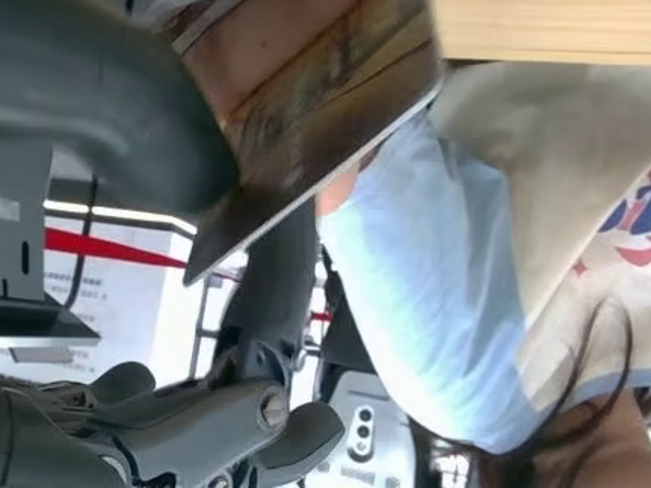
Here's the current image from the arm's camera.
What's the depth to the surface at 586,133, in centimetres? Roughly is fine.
Close to 60 centimetres.
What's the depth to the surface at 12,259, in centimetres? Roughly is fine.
Close to 87 centimetres.
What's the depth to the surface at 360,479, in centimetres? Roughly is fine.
Close to 160 centimetres.
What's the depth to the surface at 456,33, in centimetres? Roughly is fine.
Close to 44 centimetres.
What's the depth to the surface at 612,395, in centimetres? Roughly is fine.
Close to 63 centimetres.
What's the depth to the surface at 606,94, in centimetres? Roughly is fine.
Close to 61 centimetres.
